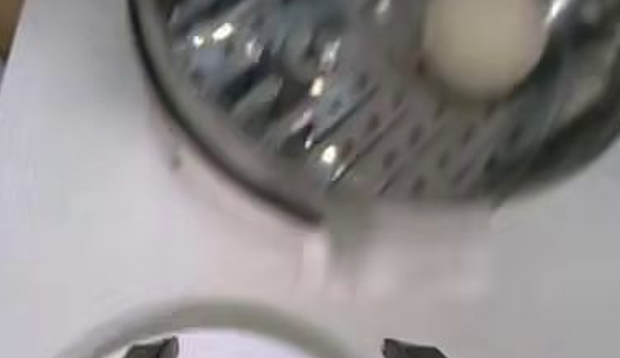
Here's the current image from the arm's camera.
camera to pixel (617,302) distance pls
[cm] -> Around 51.1 cm
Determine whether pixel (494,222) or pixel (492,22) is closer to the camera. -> Pixel (492,22)
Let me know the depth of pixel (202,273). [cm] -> Around 42.6 cm
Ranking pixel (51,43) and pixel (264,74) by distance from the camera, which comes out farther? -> Pixel (51,43)
